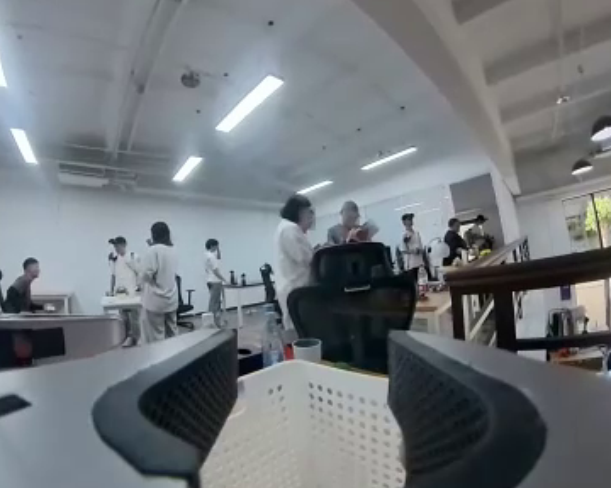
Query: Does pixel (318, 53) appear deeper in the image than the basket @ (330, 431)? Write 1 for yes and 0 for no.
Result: 1
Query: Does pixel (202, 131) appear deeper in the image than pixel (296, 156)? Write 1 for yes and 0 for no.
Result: 0
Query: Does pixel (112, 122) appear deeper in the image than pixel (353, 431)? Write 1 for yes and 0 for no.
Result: 1
